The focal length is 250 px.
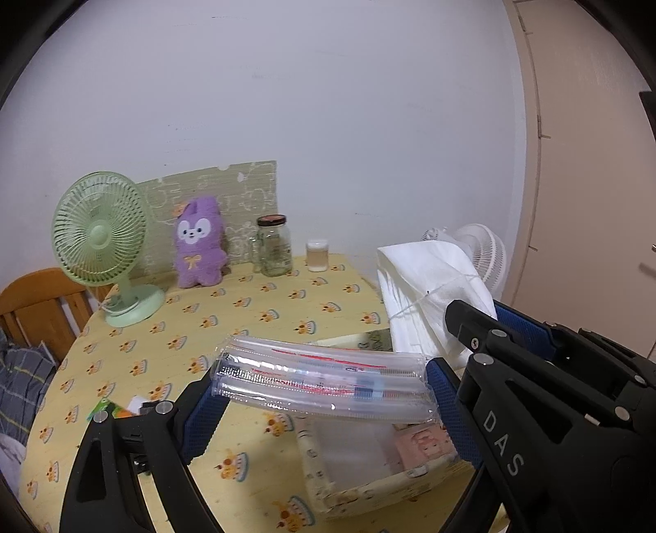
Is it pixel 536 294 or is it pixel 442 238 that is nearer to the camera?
pixel 442 238

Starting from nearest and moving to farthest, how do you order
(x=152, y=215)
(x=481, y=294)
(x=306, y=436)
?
(x=481, y=294) < (x=306, y=436) < (x=152, y=215)

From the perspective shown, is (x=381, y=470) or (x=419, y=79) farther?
(x=419, y=79)

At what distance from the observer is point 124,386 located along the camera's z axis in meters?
0.28

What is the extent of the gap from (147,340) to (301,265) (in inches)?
17.02

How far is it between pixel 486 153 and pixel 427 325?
3.244ft

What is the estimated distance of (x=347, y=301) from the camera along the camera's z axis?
0.51 metres

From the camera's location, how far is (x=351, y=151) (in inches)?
25.31

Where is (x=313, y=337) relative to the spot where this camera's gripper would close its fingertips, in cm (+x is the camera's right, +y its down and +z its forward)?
(-2.8, 4.9, 27.9)

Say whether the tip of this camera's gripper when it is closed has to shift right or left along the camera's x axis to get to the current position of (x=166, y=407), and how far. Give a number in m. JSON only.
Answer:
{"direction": "left", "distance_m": 0.056}

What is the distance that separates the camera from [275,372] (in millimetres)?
95

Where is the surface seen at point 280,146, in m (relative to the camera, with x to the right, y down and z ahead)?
(-0.134, -0.369, 0.586)

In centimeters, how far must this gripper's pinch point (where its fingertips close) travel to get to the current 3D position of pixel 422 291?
6.4

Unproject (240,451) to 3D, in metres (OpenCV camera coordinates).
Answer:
(-0.100, 0.182, 0.224)

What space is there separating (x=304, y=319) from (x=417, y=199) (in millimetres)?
575

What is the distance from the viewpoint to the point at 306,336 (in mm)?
410

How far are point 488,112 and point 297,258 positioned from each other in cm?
94.4

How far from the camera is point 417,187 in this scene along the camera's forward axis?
74.8 centimetres

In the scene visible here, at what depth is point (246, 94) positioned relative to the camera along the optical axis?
489 millimetres

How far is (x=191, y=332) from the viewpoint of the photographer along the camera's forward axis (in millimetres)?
411

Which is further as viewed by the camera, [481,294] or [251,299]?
[251,299]

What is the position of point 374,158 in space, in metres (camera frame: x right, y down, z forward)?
(0.129, -0.377, 0.670)

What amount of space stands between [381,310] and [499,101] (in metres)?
1.03

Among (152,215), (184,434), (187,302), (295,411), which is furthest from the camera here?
(152,215)

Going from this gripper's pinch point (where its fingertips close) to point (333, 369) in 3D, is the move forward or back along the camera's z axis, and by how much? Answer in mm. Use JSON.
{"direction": "back", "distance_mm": 31}

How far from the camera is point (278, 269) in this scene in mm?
615

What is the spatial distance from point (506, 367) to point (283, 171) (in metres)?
0.67
